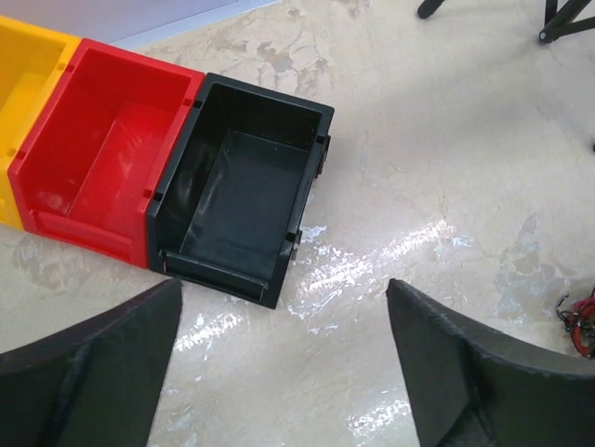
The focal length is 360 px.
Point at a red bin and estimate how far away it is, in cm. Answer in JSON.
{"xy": [85, 171], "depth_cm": 36.7}
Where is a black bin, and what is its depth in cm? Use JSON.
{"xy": [224, 216], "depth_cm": 36.9}
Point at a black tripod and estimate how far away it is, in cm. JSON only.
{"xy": [561, 25], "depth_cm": 40.7}
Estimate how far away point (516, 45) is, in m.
0.439
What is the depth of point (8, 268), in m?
0.350
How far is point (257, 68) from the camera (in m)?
0.418
